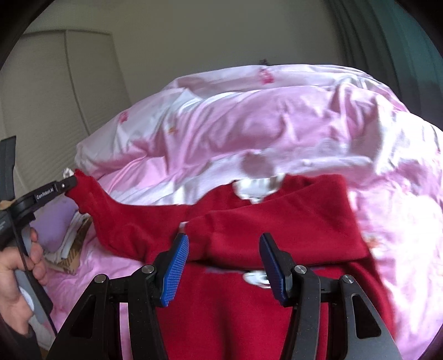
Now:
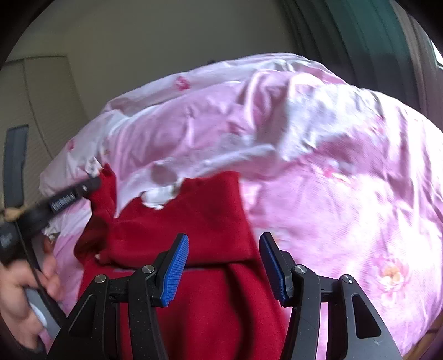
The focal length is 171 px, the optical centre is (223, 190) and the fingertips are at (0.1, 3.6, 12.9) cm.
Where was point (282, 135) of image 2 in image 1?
[377, 151]
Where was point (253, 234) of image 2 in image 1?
[363, 236]
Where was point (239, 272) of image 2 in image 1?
[358, 269]
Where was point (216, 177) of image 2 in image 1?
[325, 177]
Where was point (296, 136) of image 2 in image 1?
[386, 154]
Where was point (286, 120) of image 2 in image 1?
[380, 138]
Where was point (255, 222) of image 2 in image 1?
[362, 226]
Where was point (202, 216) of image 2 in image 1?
[318, 214]
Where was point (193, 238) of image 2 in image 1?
[310, 235]
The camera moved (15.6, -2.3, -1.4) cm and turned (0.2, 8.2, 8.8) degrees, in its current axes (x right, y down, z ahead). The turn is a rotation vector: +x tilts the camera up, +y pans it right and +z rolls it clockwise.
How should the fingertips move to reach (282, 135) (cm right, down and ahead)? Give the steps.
Match in image 1: (377, 151)
Lens distortion: too large to triangulate
Estimated depth ≈ 29.5 cm
Right of the camera ≈ 10.9 cm
Down from the camera ≈ -10.2 cm
Offset = (right, down, depth) - fingertips = (10.9, -10.2, 29.5) - (0.1, 3.6, 12.9) = (10.8, -13.8, 16.6) cm
Between the fingers? no
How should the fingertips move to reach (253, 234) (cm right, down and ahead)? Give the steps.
Match in image 1: (363, 236)
Lens distortion: too large to triangulate
Estimated depth ≈ 24.1 cm
Right of the camera ≈ 4.3 cm
Down from the camera ≈ 6.4 cm
Offset = (right, down, depth) - fingertips = (4.3, 6.4, 24.1) - (0.1, 3.6, 12.9) = (4.2, 2.8, 11.2) cm
Between the fingers? no
